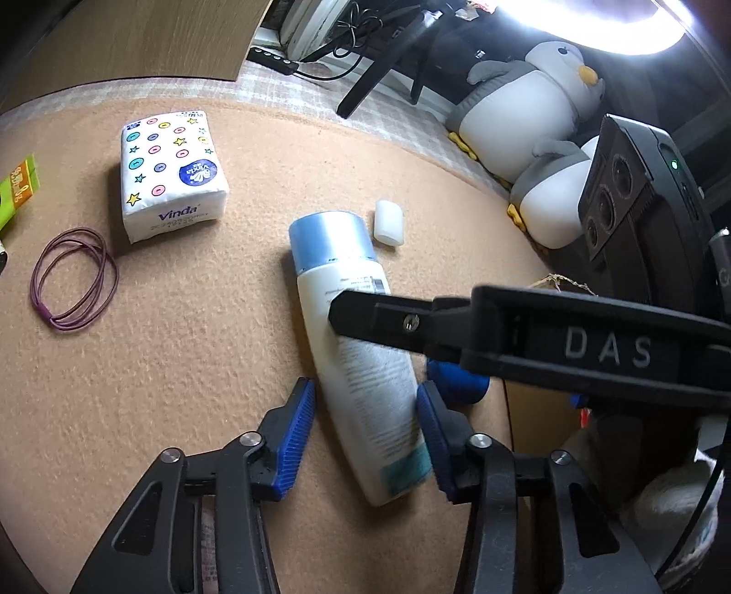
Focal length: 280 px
farther from camera (the surface at column 416, row 313 vs the surface at column 488, row 462) ... the surface at column 416, row 313
the surface at column 552, row 455 distance from viewpoint ... 6.4 centimetres
closer to viewer the surface at column 241, row 309 vs the surface at column 561, row 264 ... the surface at column 241, row 309
